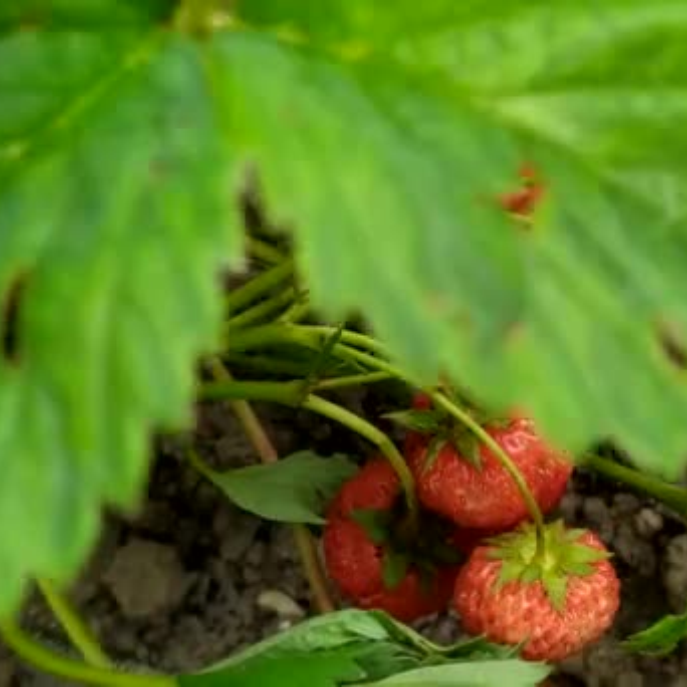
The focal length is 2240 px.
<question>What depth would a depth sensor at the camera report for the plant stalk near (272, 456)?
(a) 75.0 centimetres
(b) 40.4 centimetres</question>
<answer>(b)</answer>
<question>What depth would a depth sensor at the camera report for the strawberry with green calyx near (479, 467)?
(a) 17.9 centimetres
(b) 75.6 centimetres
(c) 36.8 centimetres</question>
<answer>(c)</answer>
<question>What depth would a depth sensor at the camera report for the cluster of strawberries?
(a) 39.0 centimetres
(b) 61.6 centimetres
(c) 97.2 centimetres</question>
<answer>(a)</answer>
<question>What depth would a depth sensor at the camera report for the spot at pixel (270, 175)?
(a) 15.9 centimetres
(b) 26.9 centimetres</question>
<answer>(b)</answer>
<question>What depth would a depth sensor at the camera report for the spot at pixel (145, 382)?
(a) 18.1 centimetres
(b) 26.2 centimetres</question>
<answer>(b)</answer>
